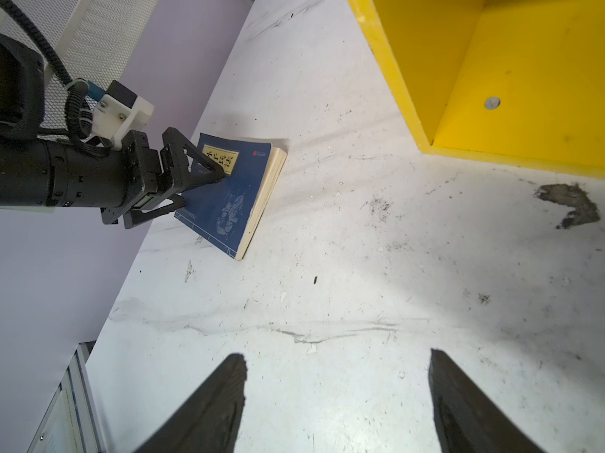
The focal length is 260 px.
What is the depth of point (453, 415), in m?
0.076
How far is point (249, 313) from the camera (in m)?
0.264
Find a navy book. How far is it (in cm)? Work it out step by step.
Location: (225, 206)
Edge pixels: (205, 238), (245, 141)
Apparent span = √((245 - 205)² + (238 - 141)²) = 105 px
Actual span ≈ 12.8 cm
Depth = focal length × actual span / apparent span = 260 × 12.8 / 105 = 31.7 cm
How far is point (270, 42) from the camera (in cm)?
40.5
